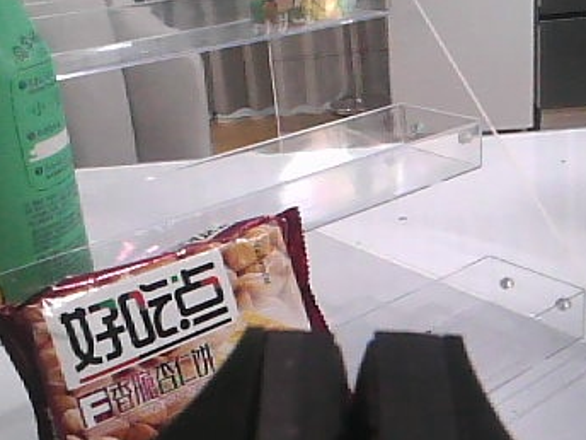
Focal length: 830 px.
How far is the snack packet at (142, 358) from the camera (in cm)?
36.4
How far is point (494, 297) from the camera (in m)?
0.576
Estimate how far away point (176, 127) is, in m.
1.686
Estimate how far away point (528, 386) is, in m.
0.472
